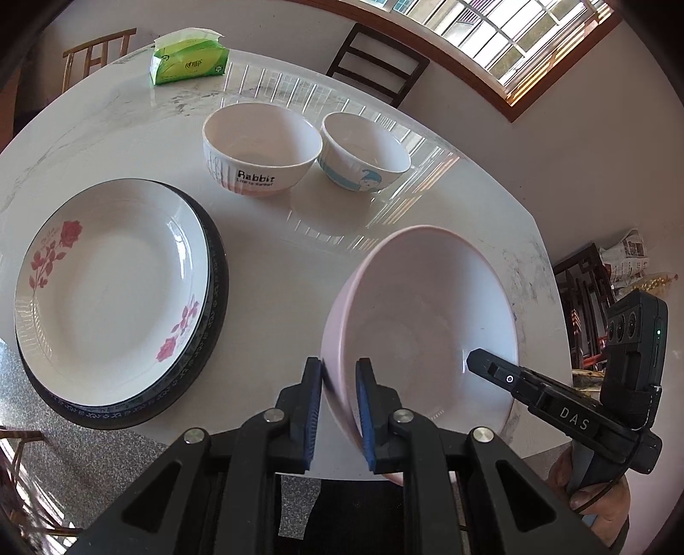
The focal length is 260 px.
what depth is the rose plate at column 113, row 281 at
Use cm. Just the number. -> 14.4
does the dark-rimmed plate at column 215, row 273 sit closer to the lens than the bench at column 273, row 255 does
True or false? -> True.
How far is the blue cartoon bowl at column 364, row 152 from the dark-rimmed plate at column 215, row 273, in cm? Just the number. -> 25.9
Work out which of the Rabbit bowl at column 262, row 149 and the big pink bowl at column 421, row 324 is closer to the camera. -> big pink bowl
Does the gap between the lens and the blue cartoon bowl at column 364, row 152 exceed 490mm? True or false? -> False.
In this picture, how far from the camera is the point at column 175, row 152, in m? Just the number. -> 0.223
